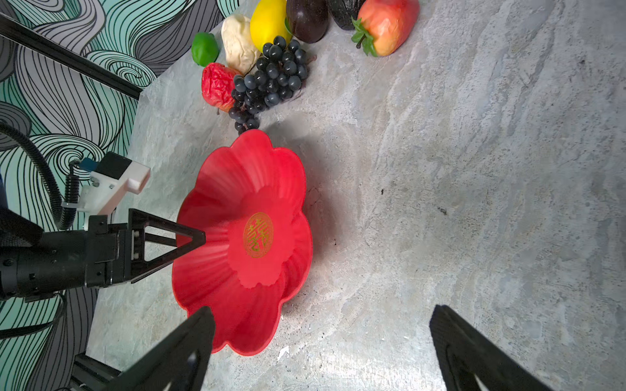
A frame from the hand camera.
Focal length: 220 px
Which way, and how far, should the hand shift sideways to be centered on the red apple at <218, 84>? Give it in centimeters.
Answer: left by 17.1
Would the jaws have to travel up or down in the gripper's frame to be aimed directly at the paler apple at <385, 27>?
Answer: up
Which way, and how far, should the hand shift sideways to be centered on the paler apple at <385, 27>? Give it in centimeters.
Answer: right by 6.8
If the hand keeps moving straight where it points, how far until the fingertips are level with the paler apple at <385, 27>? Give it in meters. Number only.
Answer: 0.221
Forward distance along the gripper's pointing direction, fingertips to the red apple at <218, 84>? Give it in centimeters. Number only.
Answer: 34.2
